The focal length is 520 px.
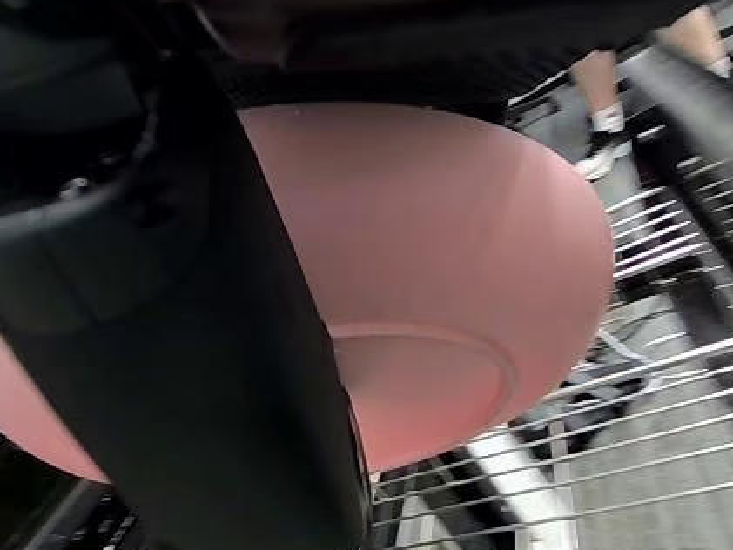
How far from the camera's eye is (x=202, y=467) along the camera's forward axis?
0.07 meters

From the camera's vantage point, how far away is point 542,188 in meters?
0.10

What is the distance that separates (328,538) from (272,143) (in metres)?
0.07

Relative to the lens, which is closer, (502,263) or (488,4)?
(488,4)

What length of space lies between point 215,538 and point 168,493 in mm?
13

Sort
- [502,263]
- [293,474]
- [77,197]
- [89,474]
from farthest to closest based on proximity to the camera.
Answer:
[89,474], [502,263], [293,474], [77,197]

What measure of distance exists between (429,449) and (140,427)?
0.09 meters

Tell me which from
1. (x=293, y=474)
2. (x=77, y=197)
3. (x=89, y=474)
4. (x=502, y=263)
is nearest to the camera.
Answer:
(x=77, y=197)

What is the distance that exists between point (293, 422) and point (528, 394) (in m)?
0.07

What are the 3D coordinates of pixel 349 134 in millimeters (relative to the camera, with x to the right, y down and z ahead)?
(-3, -23, 85)

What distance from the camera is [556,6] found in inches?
2.03

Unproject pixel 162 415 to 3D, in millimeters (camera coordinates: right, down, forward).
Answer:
(-24, 17, 62)

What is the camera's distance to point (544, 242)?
10.2cm

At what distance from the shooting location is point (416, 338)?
10.2 centimetres

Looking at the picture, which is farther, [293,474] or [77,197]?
[293,474]

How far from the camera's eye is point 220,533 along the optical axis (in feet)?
0.26

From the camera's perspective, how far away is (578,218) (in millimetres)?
106

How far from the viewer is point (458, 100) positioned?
8.5 centimetres

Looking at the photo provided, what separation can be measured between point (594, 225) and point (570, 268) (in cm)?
1.1

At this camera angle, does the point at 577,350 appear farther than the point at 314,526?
Yes

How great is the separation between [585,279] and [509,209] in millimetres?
28

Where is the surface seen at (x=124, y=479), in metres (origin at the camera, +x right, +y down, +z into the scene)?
(-0.032, 0.027, 0.069)

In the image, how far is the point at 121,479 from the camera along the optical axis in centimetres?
6.9
